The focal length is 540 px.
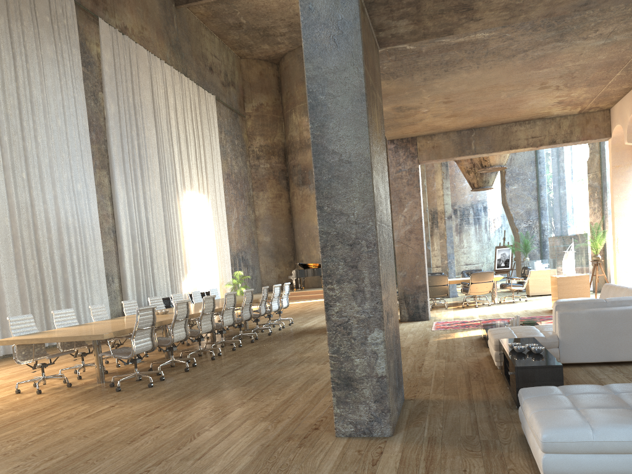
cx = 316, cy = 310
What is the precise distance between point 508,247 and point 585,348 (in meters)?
14.9

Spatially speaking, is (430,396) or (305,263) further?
(305,263)

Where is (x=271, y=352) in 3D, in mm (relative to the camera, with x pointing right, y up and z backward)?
(-735, -696, -8904)

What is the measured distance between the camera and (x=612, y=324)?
581cm

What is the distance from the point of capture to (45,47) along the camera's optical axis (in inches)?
504

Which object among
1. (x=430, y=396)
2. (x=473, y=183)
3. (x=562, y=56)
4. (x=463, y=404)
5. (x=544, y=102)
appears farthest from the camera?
(x=473, y=183)

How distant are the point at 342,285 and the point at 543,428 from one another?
5.74 ft

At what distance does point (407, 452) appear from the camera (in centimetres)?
375

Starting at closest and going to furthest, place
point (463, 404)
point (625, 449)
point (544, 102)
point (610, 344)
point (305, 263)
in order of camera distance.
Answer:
point (625, 449), point (463, 404), point (610, 344), point (544, 102), point (305, 263)

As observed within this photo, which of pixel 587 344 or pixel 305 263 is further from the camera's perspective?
pixel 305 263

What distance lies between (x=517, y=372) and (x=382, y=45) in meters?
3.11

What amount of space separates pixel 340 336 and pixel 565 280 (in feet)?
27.1

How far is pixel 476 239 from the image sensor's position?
2405cm

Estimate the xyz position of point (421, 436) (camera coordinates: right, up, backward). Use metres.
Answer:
(0.80, -0.95, -4.08)

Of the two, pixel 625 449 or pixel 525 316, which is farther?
pixel 525 316

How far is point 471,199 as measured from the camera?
23910 millimetres

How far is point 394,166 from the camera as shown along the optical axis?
11424 millimetres

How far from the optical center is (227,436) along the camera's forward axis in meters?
4.49

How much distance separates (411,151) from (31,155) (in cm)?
844

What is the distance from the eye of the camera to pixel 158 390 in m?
6.59

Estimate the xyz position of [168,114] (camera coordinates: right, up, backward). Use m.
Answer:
(-5.01, 6.67, -18.47)

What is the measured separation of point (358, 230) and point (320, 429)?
1.65 m

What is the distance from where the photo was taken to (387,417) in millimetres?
4115
